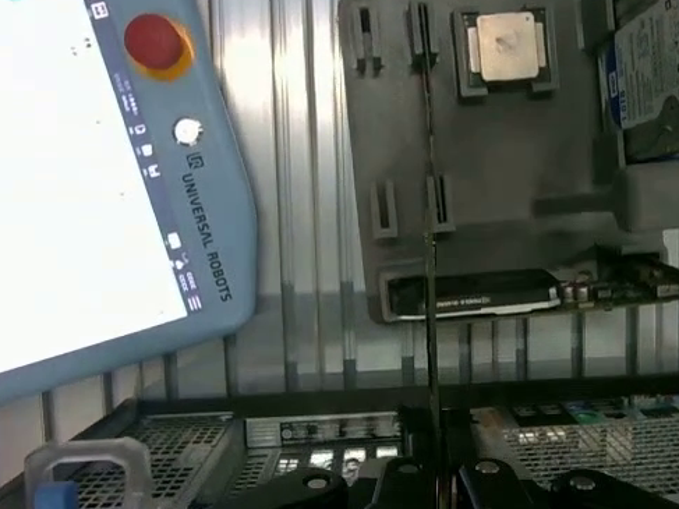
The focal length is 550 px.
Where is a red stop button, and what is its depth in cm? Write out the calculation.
Position in the image: (152, 41)
Edge pixels: (154, 14), (154, 70)
Span in pixels = 70 - 14 = 56 px
Real span: about 3.1 cm
Depth = focal length * real span / span in pixels = 550 * 3.1 / 56 = 30.4 cm
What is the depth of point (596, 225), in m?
0.374
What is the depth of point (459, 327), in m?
0.381
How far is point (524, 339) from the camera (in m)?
0.385
